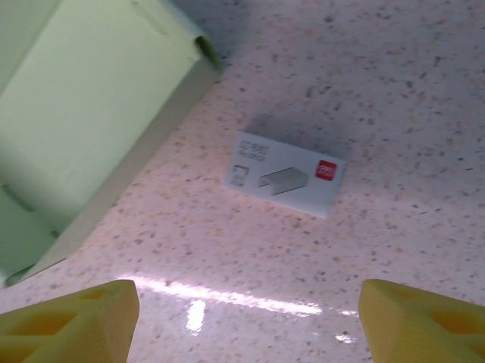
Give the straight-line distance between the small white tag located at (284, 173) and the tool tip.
6.6 cm
